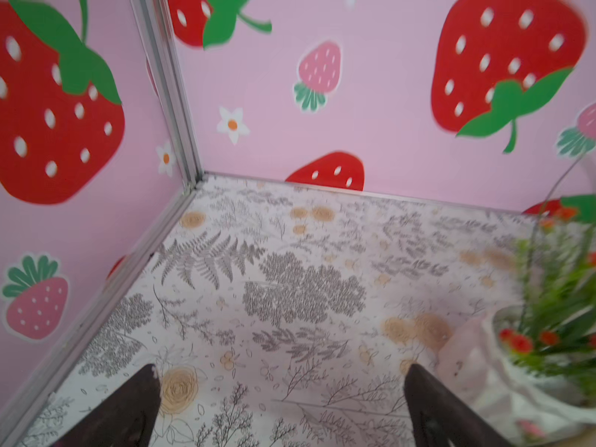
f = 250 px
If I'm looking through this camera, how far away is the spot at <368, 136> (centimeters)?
39.7 cm
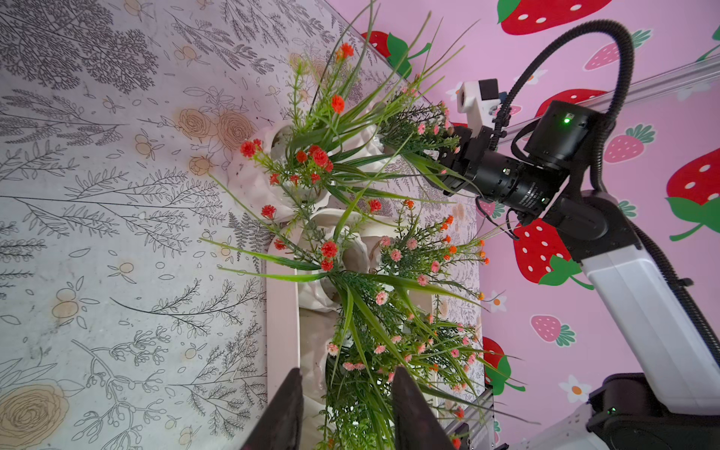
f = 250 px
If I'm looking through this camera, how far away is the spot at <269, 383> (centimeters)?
26.3 cm
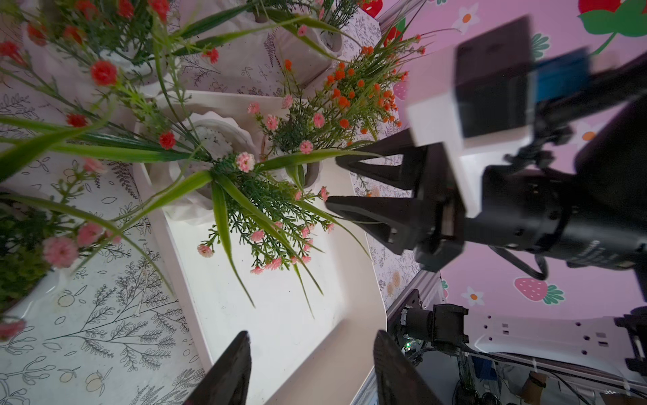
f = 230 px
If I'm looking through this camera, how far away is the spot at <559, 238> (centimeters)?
13.5 cm
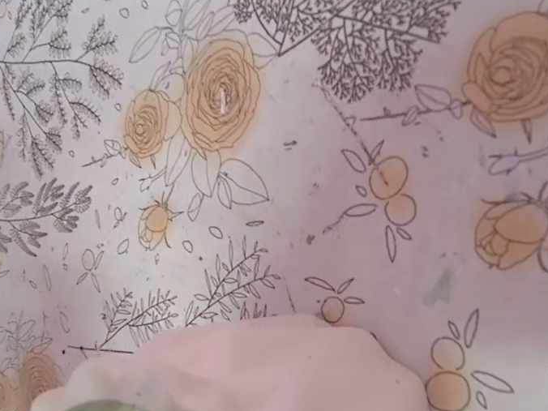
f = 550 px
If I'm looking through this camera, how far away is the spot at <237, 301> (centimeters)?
19.8 cm
